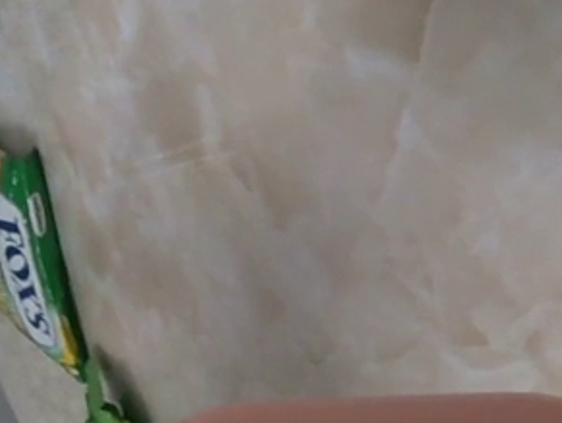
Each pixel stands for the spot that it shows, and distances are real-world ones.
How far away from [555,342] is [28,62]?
12.00 inches

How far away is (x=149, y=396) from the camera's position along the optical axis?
0.408m

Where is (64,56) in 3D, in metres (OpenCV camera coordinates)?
(-0.096, -0.069, 0.354)

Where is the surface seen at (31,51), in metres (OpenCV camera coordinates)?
(-0.119, -0.078, 0.384)

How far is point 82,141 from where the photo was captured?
1.216ft

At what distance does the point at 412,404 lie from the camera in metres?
0.084

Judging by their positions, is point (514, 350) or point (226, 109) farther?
point (226, 109)

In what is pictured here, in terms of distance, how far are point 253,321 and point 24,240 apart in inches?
7.22

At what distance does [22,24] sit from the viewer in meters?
0.381

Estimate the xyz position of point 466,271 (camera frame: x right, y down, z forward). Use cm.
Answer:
(4.8, 1.6, 19.3)

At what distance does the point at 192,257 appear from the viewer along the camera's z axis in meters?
0.317

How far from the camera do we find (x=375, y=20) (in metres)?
0.191

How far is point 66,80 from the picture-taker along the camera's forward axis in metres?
0.361

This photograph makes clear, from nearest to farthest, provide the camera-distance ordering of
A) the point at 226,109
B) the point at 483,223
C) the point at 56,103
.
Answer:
1. the point at 483,223
2. the point at 226,109
3. the point at 56,103

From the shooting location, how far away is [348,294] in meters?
0.238

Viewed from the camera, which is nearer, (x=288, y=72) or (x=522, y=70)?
(x=522, y=70)

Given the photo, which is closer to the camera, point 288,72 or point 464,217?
point 464,217

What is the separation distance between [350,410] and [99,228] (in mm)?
320

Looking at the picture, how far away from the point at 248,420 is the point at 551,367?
11.9 centimetres

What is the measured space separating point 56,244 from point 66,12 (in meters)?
0.146

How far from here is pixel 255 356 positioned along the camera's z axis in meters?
0.300

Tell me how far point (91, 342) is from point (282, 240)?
0.231 meters

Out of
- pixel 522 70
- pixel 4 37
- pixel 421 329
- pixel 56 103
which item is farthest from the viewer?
pixel 4 37
